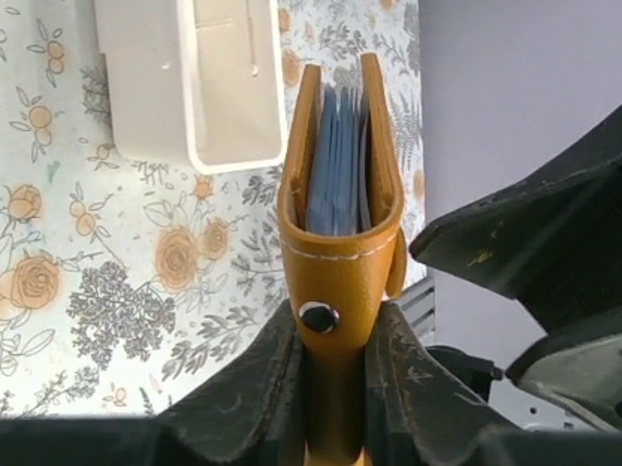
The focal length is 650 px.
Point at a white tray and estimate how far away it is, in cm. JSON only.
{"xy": [180, 47], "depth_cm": 32.0}
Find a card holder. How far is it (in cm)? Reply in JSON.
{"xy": [343, 271], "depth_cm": 10.2}
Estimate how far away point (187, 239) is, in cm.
42.3
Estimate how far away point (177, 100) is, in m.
0.327
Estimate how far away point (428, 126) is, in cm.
86.2
